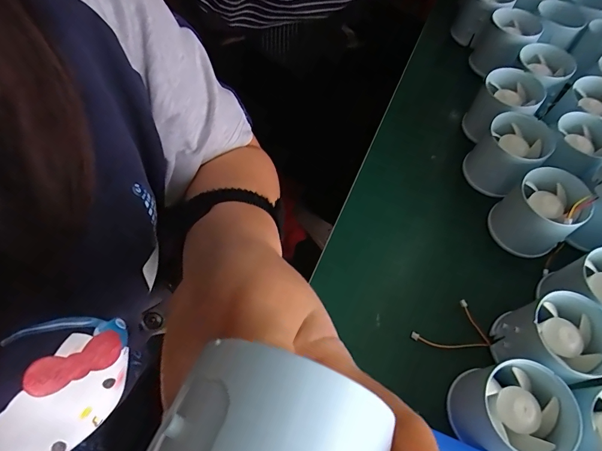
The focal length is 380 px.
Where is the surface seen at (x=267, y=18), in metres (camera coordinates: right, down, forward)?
(-0.034, -0.211, 0.383)

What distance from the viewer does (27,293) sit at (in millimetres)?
161

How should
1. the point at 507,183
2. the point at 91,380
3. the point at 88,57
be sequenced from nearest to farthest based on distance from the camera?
the point at 88,57 → the point at 91,380 → the point at 507,183

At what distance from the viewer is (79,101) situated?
0.559ft

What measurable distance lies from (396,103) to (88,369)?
530 millimetres

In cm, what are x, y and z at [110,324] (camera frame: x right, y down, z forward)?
(-9.6, 5.0, 19.2)

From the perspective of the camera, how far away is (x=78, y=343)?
0.600ft

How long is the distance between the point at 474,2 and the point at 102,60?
41.2cm

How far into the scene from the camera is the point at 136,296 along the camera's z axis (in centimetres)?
20.8

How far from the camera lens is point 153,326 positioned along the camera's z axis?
0.232m

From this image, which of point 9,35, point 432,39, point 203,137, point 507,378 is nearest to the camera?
point 9,35

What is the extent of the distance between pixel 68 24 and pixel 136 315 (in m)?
0.146

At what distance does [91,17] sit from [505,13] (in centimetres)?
41.2

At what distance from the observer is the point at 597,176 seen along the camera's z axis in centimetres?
27.3

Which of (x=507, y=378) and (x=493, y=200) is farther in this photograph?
(x=493, y=200)

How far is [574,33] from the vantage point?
397 millimetres

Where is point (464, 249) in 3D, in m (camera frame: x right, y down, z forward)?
(0.169, 0.025, 0.387)

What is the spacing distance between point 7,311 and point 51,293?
0.65 inches

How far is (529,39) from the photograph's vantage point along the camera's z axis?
37.5 centimetres

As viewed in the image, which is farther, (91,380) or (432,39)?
(432,39)

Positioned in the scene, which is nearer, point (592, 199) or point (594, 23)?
point (592, 199)

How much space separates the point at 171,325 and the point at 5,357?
84 mm

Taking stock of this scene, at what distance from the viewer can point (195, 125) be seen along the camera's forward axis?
259mm
